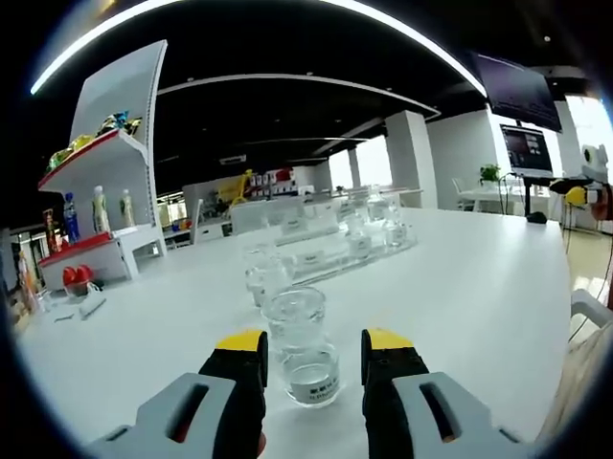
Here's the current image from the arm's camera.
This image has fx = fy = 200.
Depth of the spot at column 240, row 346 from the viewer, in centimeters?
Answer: 8.3cm.
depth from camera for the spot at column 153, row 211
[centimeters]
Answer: 73.4cm.
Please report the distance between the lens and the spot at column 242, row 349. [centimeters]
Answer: 8.1cm.
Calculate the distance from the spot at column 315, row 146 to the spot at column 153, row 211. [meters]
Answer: 5.364m.
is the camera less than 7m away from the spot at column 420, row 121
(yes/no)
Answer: Yes.
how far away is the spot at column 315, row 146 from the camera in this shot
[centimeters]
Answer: 546.9cm.
